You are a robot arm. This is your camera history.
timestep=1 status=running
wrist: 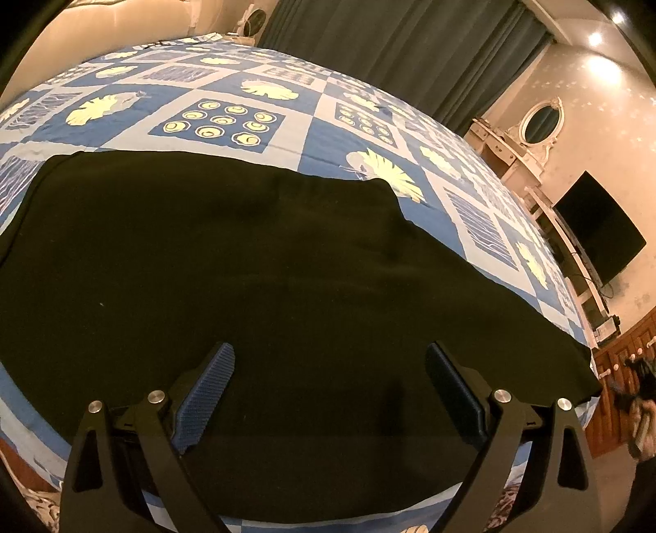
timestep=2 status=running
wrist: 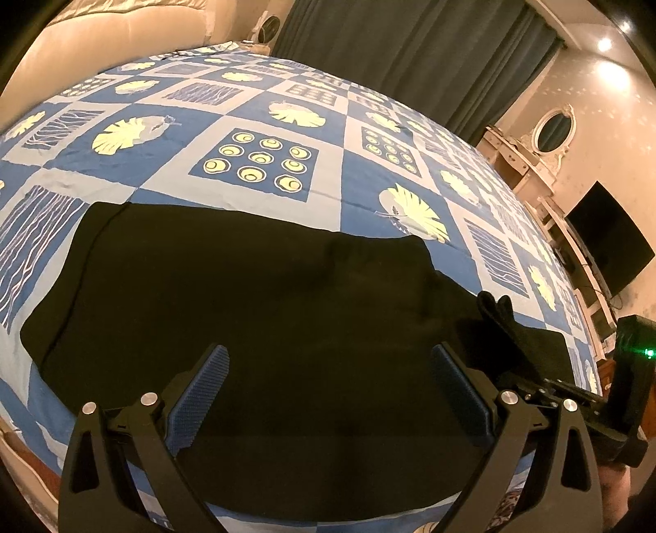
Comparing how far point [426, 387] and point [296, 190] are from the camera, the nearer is point [426, 387].
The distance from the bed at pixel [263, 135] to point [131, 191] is 230mm.
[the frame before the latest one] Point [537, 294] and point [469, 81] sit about 3147mm from each other.
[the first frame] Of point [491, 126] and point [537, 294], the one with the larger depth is point [491, 126].
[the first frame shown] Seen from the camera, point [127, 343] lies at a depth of 84mm.
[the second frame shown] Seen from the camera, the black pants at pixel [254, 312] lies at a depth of 159mm.
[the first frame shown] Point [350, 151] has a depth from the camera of 341mm.
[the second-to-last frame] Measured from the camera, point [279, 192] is 171mm away.
